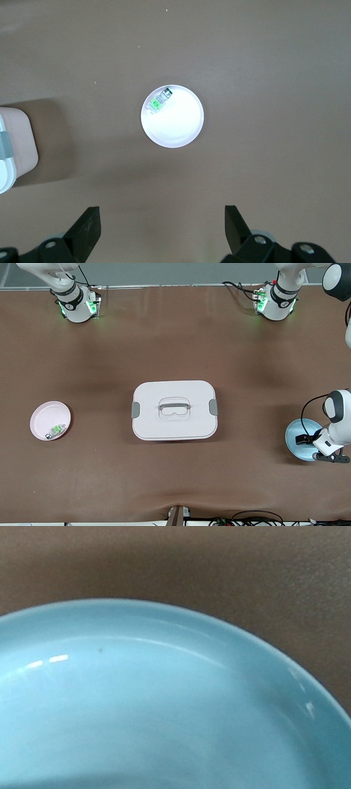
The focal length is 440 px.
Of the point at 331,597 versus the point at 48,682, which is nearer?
the point at 48,682

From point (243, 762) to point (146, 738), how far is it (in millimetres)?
34

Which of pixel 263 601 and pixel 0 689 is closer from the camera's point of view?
pixel 0 689

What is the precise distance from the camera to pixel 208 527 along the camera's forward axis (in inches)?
5.79

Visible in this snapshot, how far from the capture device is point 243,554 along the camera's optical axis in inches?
5.90

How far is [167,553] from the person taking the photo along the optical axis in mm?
145

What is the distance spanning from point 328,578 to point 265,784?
0.07 metres

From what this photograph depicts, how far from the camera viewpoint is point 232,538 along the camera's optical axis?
149mm

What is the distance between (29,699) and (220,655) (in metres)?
0.06

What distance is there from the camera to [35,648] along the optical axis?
5.14 inches

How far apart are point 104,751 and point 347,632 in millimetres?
92

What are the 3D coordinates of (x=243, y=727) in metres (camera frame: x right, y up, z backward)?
(0.022, -0.023, -0.149)

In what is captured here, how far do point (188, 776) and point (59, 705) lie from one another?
0.164ft

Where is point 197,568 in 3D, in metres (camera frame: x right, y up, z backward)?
(0.007, 0.030, -0.148)

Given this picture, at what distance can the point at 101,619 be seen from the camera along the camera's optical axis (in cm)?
13.0

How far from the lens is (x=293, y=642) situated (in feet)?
0.51

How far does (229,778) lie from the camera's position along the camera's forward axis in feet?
0.50

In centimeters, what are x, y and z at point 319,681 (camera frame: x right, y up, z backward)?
(4.9, -0.8, -15.9)

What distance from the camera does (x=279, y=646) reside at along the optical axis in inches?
6.12

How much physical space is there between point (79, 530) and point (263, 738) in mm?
92
